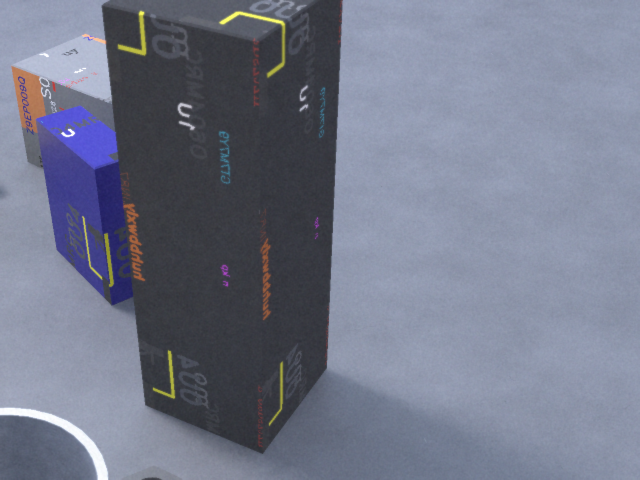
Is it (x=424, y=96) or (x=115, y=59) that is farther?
(x=424, y=96)

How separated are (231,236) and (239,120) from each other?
52 mm

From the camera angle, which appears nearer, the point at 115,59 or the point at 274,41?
the point at 274,41

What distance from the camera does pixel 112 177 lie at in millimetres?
472

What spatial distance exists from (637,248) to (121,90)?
0.35 metres

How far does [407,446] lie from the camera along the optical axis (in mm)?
435

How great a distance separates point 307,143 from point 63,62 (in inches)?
11.25

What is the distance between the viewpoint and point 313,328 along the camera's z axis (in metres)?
0.44

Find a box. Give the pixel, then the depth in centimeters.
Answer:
(228, 201), 35.7 centimeters

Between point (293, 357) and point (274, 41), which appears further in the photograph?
point (293, 357)

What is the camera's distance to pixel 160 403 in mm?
444

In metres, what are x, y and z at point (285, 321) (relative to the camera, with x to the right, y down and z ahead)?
(-0.015, 0.035, 0.407)

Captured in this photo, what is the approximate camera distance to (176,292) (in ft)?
1.31

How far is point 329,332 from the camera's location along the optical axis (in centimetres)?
50.0

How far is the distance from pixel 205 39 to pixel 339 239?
0.26m

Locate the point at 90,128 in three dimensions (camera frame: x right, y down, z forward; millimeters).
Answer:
(-121, -59, 496)

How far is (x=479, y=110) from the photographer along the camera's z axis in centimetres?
72.0

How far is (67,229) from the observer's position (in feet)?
1.73
